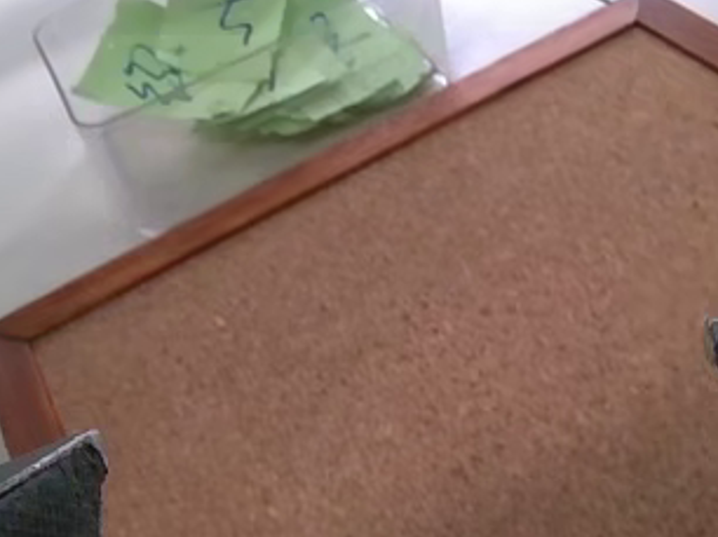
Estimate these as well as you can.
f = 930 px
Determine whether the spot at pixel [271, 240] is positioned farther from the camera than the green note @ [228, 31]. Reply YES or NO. NO
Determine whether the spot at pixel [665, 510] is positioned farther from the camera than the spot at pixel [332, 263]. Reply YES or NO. NO
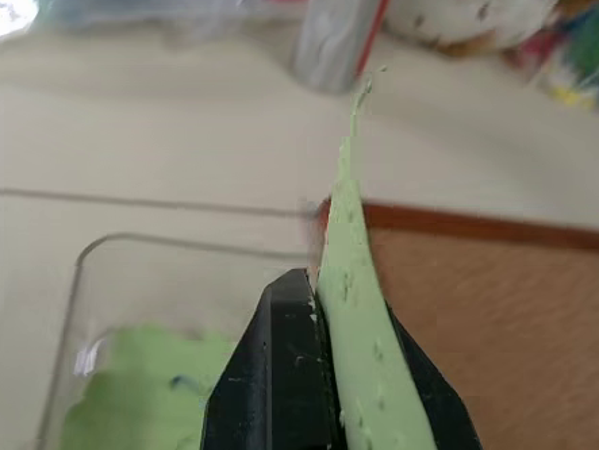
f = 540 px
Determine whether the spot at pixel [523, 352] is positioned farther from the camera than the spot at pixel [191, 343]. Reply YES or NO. YES
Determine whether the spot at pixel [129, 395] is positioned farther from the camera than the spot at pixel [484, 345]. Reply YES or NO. NO
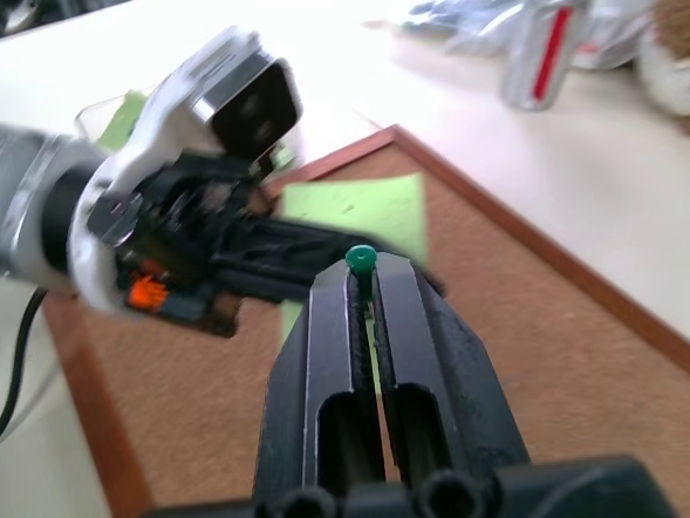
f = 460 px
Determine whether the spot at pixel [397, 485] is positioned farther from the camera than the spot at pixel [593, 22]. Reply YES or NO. NO
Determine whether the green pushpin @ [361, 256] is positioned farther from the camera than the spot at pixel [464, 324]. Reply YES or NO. YES
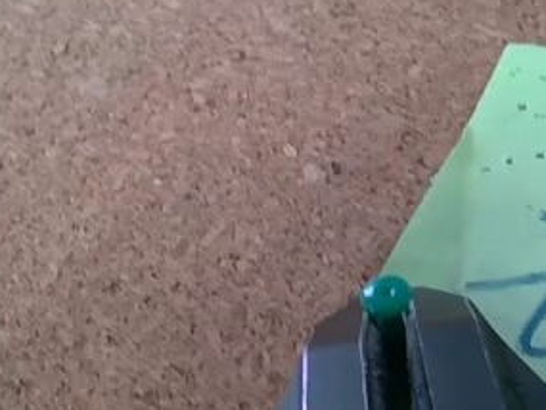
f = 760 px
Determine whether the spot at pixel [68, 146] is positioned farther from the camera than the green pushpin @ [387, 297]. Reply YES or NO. YES
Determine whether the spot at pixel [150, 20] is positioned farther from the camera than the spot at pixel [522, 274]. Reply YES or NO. YES
